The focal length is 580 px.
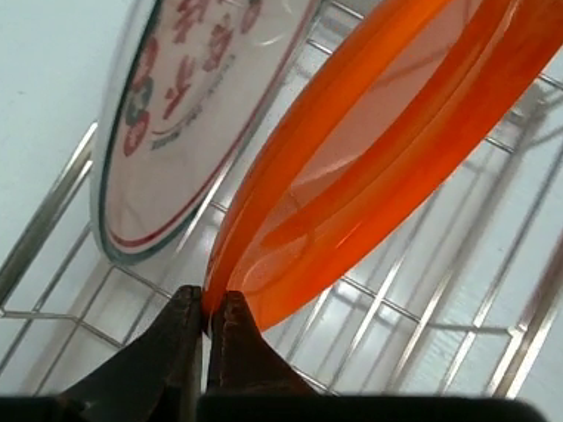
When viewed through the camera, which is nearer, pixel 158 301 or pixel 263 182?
pixel 263 182

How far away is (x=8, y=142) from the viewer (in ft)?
1.14

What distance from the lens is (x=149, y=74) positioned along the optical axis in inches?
7.78

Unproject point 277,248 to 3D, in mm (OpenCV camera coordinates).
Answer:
(-2, 12, 184)

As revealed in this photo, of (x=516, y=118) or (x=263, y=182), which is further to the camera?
(x=516, y=118)

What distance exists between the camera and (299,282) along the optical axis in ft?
0.64

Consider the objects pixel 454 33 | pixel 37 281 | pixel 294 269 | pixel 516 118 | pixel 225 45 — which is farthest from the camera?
pixel 516 118

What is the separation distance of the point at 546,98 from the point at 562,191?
0.06 m

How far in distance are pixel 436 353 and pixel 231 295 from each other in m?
0.24

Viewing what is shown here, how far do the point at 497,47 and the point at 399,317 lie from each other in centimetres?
20.2

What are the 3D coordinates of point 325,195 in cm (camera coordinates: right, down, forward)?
(1.4, -0.5, 19.0)

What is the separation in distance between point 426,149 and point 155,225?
124 mm

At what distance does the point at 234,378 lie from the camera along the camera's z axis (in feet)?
0.28

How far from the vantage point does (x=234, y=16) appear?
25.4 cm

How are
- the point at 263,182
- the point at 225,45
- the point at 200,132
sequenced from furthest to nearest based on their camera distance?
the point at 200,132 → the point at 225,45 → the point at 263,182

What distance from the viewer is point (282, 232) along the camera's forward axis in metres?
0.18

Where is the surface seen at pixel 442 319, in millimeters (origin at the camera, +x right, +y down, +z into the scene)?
(95, 65, 351)

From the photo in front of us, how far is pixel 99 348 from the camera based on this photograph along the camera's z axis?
0.32 metres

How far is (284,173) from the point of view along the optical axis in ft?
0.40

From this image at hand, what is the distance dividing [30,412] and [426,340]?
33.5 centimetres

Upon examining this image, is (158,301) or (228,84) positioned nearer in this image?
(228,84)

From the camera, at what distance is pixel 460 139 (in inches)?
7.77

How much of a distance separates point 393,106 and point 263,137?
0.17m
